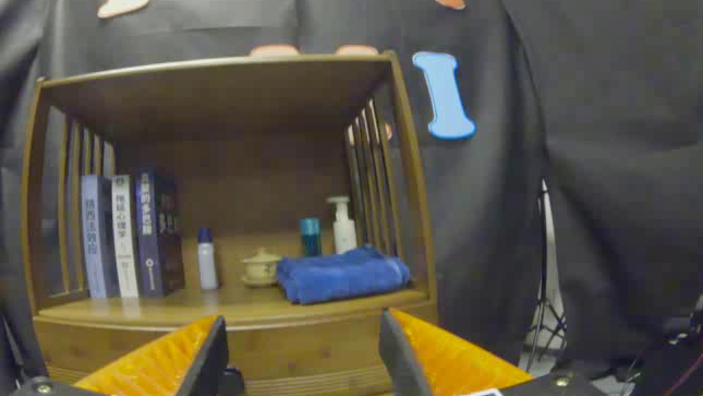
Q1. Is it the small bowl at (259, 267) or the countertop at (166, 309) that's closer to the camera?
A1. countertop

Q2. Which has the lower depth value, the folded blue towel at (341, 274) or the wooden cabinet at (237, 102)?
A2. folded blue towel

Q3. Compared with the small white bottle at (208, 260), is point (48, 94) farther from the camera?
A3. no

Q4. The folded blue towel at (341, 274) and the pump bottle at (341, 224): distance? Give it in inches. Round it. Digits only.
A4. 10

Q5. From the camera's viewpoint, is point (331, 44) closer in than point (190, 193)?
A5. no

Q6. distance from camera to the pump bottle at (341, 224)? Give it in inches. Round it. Digits only.
A6. 29

Q7. Depth to point (22, 71), please. Give it in inches. Round it. Digits only.
A7. 23

